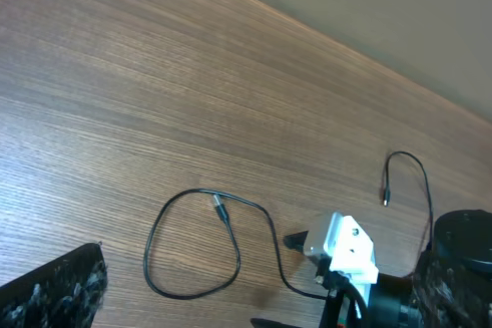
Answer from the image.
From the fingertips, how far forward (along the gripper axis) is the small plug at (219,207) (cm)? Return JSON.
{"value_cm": 22.7}
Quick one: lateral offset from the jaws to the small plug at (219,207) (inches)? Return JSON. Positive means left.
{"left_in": 1.9}
